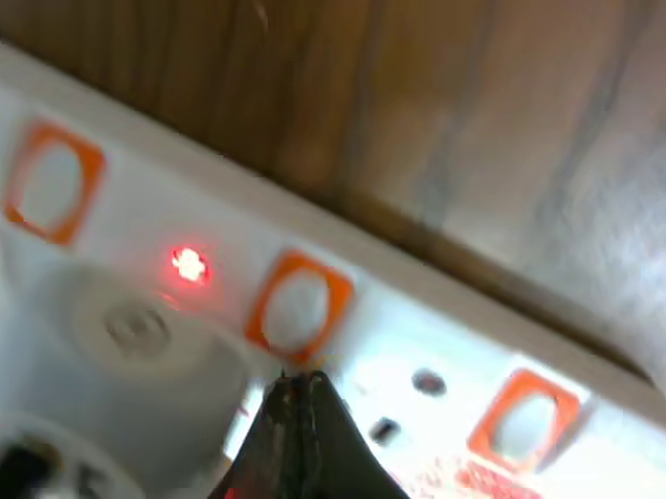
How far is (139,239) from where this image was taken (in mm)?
86

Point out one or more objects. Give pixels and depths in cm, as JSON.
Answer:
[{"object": "round white adapter", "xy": [124, 362], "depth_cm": 6.5}, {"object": "red lamp", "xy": [188, 266], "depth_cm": 8.8}]

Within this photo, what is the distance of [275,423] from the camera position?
0.243ft

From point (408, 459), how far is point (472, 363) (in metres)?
0.03

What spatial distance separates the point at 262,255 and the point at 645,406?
0.298 feet

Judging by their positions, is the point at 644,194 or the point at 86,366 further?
the point at 644,194

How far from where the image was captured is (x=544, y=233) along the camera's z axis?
0.10m

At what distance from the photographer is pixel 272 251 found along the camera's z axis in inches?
3.48

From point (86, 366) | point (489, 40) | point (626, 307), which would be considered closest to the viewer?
point (86, 366)

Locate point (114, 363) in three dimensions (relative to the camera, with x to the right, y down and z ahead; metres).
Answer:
(-0.033, 0.017, 0.064)

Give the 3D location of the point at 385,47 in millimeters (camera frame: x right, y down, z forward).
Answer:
(10, -38, 86)

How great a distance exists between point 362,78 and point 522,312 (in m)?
0.07

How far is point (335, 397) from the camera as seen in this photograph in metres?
0.09

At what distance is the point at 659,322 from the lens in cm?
10.9

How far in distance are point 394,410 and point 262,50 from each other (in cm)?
8.0

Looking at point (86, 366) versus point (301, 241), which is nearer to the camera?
point (86, 366)

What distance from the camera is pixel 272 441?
0.225 feet

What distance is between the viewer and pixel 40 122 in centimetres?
7.9
